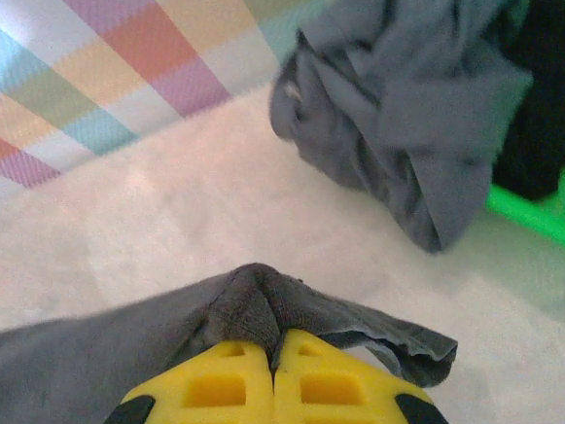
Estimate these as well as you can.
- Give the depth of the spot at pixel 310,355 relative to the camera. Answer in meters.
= 0.079
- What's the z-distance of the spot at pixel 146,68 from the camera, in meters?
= 0.508
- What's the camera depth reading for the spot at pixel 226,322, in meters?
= 0.086
